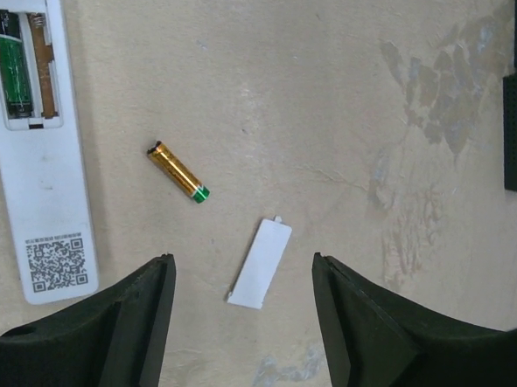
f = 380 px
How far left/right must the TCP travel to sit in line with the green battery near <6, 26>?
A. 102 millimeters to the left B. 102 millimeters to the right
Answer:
A
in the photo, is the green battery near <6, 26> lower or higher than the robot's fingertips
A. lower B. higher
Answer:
B
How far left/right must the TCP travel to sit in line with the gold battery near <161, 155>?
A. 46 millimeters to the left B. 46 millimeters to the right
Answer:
A
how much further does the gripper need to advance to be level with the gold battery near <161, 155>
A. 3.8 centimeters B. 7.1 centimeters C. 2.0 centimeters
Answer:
B
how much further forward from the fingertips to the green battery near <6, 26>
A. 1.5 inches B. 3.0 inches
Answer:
B
